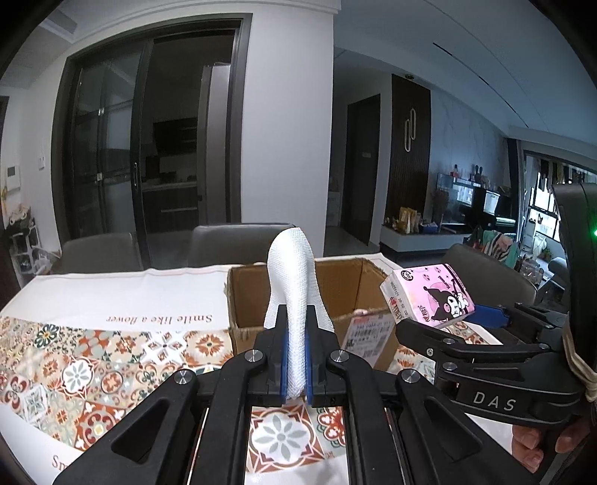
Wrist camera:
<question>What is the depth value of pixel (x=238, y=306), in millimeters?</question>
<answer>362 millimeters from the camera.</answer>
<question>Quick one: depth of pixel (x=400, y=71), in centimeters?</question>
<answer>Roughly 181.1 centimeters from the viewpoint.</answer>
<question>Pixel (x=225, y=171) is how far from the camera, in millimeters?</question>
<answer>The camera is 1392 millimeters from pixel (x=225, y=171).</answer>
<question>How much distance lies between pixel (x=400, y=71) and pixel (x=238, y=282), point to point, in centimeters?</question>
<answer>That's roughly 290.6 centimeters.</answer>
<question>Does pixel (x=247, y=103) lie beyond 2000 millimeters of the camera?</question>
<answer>no</answer>
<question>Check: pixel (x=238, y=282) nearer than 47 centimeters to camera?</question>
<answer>yes</answer>
